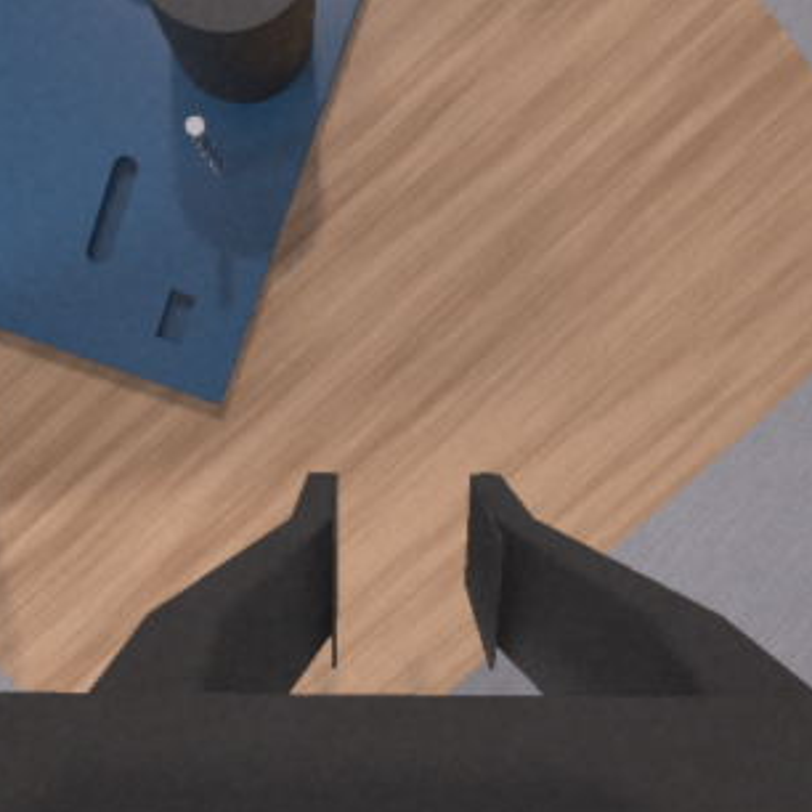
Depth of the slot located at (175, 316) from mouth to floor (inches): 0.3
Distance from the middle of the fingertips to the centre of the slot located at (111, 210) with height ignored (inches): 4.1
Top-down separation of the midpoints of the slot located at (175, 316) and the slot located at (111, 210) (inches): 1.5
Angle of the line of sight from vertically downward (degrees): 11
